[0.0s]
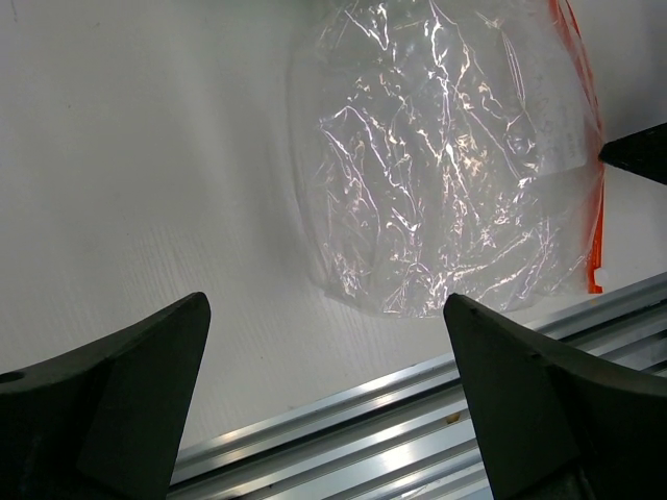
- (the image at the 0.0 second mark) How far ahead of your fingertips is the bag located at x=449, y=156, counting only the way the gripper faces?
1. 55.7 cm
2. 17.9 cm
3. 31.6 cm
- 2.
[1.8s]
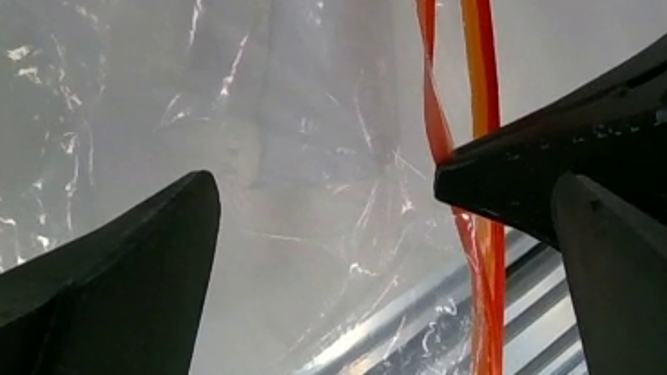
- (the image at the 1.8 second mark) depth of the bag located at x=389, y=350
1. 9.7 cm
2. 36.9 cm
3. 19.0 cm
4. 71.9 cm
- 2.
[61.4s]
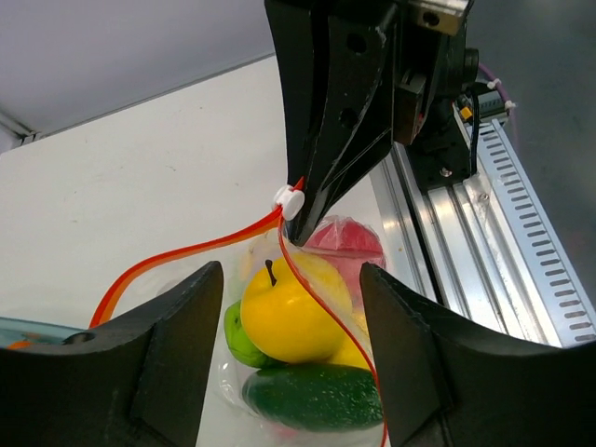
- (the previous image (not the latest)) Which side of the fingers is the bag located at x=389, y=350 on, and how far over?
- Left: 0.4 cm.
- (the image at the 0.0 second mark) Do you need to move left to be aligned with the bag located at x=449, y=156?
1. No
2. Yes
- 1.
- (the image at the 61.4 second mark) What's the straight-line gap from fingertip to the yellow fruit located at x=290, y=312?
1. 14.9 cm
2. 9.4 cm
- 2.
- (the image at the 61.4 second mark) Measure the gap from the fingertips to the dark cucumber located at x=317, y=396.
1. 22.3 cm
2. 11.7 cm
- 2.
